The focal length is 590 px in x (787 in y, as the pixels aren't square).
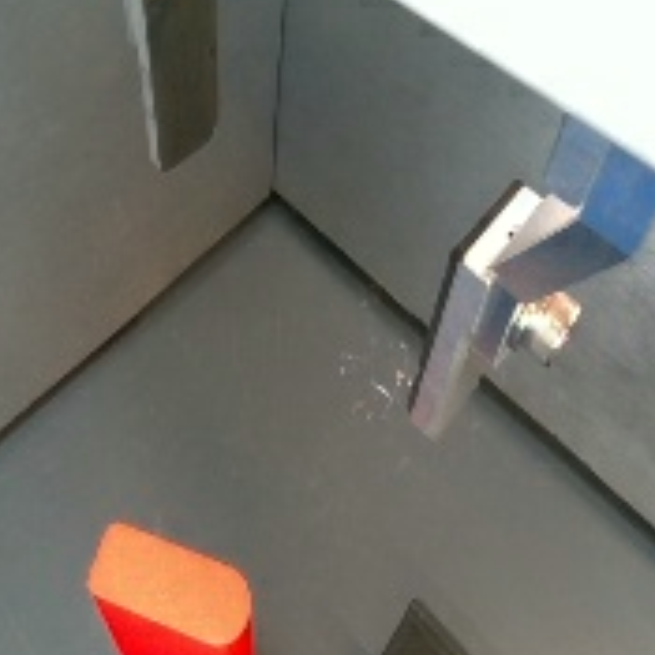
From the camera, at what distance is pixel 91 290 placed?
1.090 ft

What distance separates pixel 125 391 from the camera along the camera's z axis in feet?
1.086

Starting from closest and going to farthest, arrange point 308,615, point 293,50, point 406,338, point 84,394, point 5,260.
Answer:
point 308,615, point 5,260, point 84,394, point 406,338, point 293,50

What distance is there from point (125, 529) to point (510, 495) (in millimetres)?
214

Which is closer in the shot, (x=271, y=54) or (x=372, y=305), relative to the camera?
(x=372, y=305)

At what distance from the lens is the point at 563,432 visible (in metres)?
0.330

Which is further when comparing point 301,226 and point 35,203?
point 301,226

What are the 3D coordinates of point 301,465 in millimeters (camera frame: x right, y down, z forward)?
(-15, 57, 319)

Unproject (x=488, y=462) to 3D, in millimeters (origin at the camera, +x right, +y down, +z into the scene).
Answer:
(88, 56, 332)

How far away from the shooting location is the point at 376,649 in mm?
275

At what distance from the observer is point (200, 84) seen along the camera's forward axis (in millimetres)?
157

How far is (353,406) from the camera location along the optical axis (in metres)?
0.342

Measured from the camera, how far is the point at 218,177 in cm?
38.4

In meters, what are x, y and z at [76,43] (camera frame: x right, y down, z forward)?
(-0.143, -0.122, 0.326)

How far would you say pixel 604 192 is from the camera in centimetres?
9.4

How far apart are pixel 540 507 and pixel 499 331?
226 mm

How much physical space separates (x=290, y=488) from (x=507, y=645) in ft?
0.392

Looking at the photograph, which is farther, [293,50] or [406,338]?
[293,50]

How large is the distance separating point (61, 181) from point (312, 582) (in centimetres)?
21.5

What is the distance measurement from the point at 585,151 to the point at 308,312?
0.914 ft

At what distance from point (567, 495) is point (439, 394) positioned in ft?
0.746

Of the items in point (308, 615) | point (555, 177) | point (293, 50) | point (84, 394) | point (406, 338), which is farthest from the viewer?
point (293, 50)

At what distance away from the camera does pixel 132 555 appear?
0.183m
